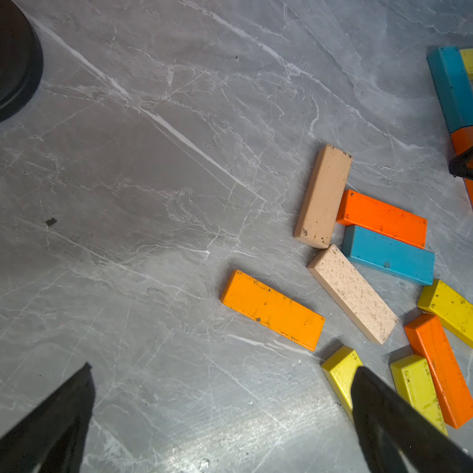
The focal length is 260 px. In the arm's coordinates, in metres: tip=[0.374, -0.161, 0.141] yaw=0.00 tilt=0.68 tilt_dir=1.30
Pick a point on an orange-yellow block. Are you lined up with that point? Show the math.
Orange-yellow block: pixel (247, 296)
Where the gripper would land if lowered straight down: (193, 328)
Gap right in the picture ~ 0.042 m
Gap up in the picture ~ 0.023 m
Picture right, in the arm's axes = (cos(yaw), sin(yaw)) = (cos(0.00), sin(0.00)) = (1.000, 0.000)
Picture up, in the arm's axes = (-sin(yaw), cos(yaw)) = (0.000, 1.000)
Move = gap right * picture right + gap up * picture up = 0.042 * (1.000, 0.000) + 0.023 * (0.000, 1.000) = (0.042, 0.023) m
Target = tip + move = (0.374, -0.161) + (0.042, 0.023) = (0.416, -0.138) m
Length of the move = sqrt(0.042**2 + 0.023**2) = 0.048 m
Lined up (within 0.02 m)? 0.048 >= 0.02, so no
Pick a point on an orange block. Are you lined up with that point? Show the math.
Orange block: pixel (423, 330)
Where the gripper would land if lowered straight down: (193, 328)
Gap right in the picture ~ 0.208 m
Gap up in the picture ~ -0.008 m
Picture right, in the arm's axes = (cos(yaw), sin(yaw)) = (cos(0.00), sin(0.00)) = (1.000, 0.000)
Picture up, in the arm's axes = (-sin(yaw), cos(yaw)) = (0.000, 1.000)
Move = gap right * picture right + gap up * picture up = 0.208 * (1.000, 0.000) + (-0.008) * (0.000, 1.000) = (0.208, -0.008) m
Target = tip + move = (0.374, -0.161) + (0.208, -0.008) = (0.582, -0.169) m
Length of the move = sqrt(0.208**2 + (-0.008)**2) = 0.208 m
Lined up (within 0.02 m)? 0.208 >= 0.02, so no
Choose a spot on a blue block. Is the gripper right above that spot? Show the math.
Blue block: pixel (368, 248)
Where the gripper would land if lowered straight down: (193, 328)
Gap right in the picture ~ 0.156 m
Gap up in the picture ~ 0.061 m
Picture right, in the arm's axes = (cos(yaw), sin(yaw)) = (cos(0.00), sin(0.00)) = (1.000, 0.000)
Picture up, in the arm's axes = (-sin(yaw), cos(yaw)) = (0.000, 1.000)
Move = gap right * picture right + gap up * picture up = 0.156 * (1.000, 0.000) + 0.061 * (0.000, 1.000) = (0.156, 0.061) m
Target = tip + move = (0.374, -0.161) + (0.156, 0.061) = (0.530, -0.100) m
Length of the move = sqrt(0.156**2 + 0.061**2) = 0.168 m
Lined up (within 0.02 m)? 0.168 >= 0.02, so no
